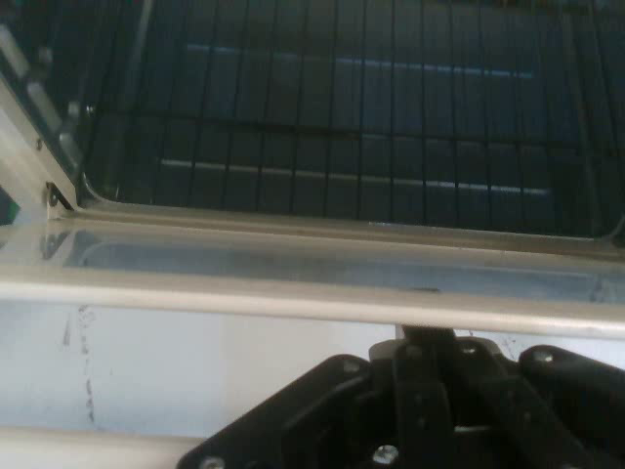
<question>So how far away from us is the spot at pixel (511,80) in this picture?
(A) 46.8 centimeters
(B) 23.4 centimeters</question>
<answer>A</answer>
<question>How far is the spot at pixel (233,407) from me, looking through this camera?
(A) 77.7 centimeters
(B) 160.0 centimeters
(C) 37.8 centimeters</question>
<answer>C</answer>
<question>Could you estimate how far the spot at pixel (172,41) is from the camera?
(A) 45.6 centimeters
(B) 77.2 centimeters
(C) 221.2 centimeters
(D) 130.7 centimeters</question>
<answer>A</answer>
<question>Range to the spot at pixel (584,117)?
(A) 46.2 centimeters
(B) 11.1 centimeters
(C) 22.7 centimeters</question>
<answer>A</answer>
<question>If you stretched a string from the spot at pixel (197,165) straight to the spot at pixel (211,26), how long would it be?
(A) 4.0 centimeters
(B) 12.0 centimeters
(C) 6.9 centimeters
(D) 2.3 centimeters</question>
<answer>B</answer>
<question>Compute the depth of the spot at pixel (520,34) in camera coordinates.
(A) 12.6 centimeters
(B) 48.3 centimeters
(C) 30.9 centimeters
(D) 19.7 centimeters</question>
<answer>B</answer>
